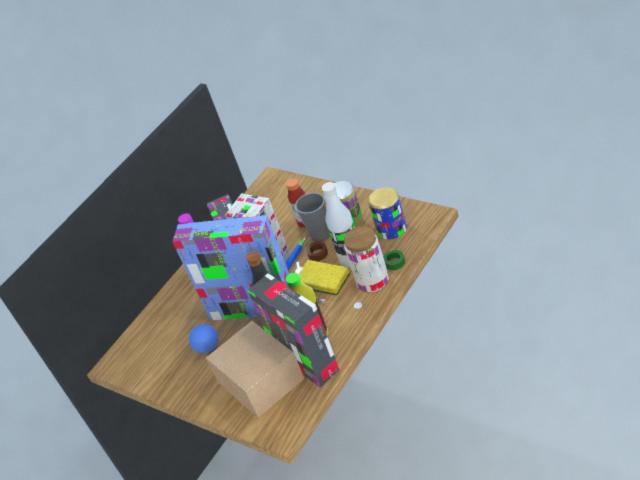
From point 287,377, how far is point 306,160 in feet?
6.444

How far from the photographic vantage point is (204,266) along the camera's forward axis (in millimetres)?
2236

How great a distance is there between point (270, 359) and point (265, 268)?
20.1 centimetres

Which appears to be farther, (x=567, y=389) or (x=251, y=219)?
(x=567, y=389)

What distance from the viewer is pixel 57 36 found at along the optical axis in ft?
17.391

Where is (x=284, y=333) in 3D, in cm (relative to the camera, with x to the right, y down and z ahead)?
(-7.4, 19.5, 208.9)

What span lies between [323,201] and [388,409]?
878mm

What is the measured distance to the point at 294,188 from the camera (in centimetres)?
244.6

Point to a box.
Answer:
(227, 262)

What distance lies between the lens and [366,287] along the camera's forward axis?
90.07 inches

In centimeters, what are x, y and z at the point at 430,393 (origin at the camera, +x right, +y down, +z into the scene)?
(33.3, 46.2, 301.9)

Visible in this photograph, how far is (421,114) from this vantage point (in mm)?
4025

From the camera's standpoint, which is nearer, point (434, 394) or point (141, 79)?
point (434, 394)

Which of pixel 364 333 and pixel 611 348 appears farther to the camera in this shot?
pixel 611 348

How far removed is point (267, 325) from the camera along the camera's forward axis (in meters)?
2.145

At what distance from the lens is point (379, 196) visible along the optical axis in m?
2.367

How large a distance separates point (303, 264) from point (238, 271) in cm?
24.0

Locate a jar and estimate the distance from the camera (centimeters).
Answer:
[366,259], 222.5 centimeters

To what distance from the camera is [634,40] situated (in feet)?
13.210
